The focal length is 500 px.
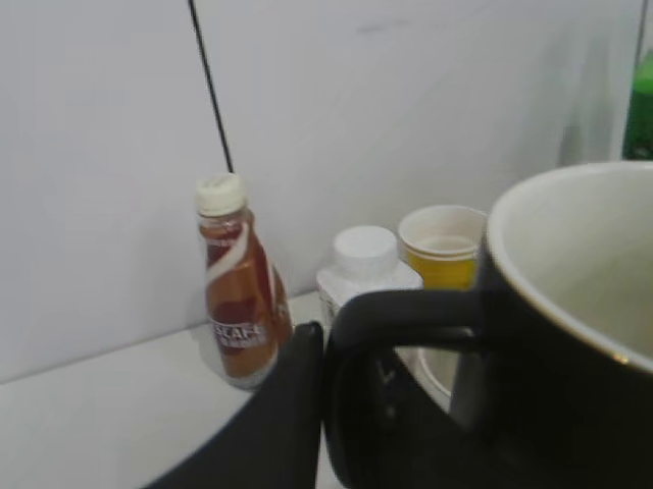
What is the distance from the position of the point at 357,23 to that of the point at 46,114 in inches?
9.40

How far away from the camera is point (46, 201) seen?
14.79 inches

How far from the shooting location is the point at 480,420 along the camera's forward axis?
0.098 meters

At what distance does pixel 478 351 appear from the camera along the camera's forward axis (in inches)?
3.57

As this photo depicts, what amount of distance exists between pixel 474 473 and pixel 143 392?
0.372 m

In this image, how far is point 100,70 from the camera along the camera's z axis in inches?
13.90

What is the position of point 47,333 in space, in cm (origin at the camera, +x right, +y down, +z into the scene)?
(-22.9, 8.7, 41.5)

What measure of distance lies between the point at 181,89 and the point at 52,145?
0.325ft

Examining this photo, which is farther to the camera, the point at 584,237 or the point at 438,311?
the point at 584,237

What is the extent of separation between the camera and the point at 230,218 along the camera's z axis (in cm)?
32.7

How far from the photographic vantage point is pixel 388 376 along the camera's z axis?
0.092 meters

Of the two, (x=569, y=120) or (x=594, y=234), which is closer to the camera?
(x=594, y=234)

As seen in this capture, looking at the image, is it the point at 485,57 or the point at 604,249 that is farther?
the point at 485,57

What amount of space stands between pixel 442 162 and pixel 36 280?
0.361 m

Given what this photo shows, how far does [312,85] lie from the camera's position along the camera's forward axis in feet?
1.330

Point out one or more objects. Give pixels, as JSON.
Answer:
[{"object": "cup", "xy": [571, 307]}]

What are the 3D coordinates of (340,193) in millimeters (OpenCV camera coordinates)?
(12, -31, 453)

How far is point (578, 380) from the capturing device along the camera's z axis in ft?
0.241
